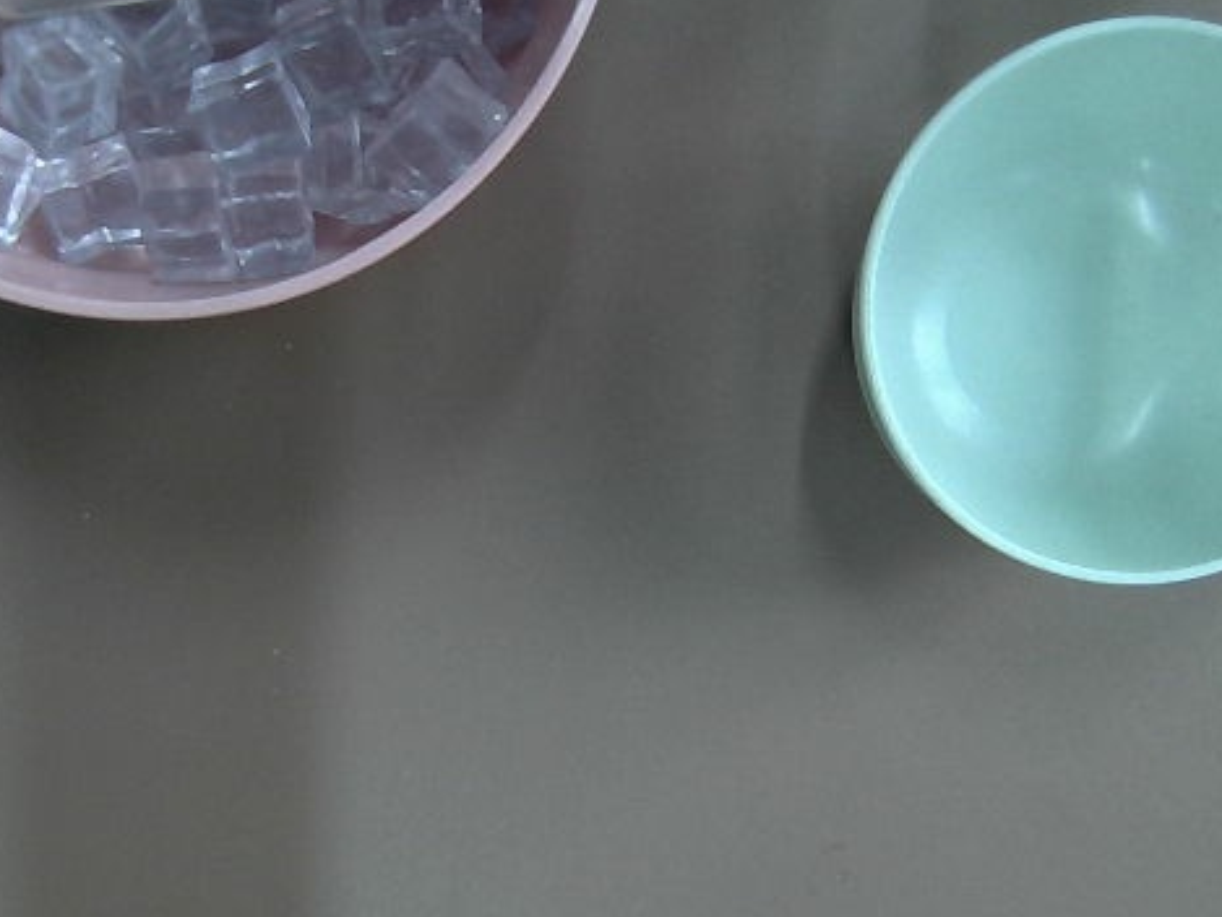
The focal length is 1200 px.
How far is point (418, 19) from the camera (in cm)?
27.9
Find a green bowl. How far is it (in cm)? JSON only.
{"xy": [1095, 303], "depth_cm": 34.2}
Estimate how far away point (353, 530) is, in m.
0.350
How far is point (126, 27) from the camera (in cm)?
28.1
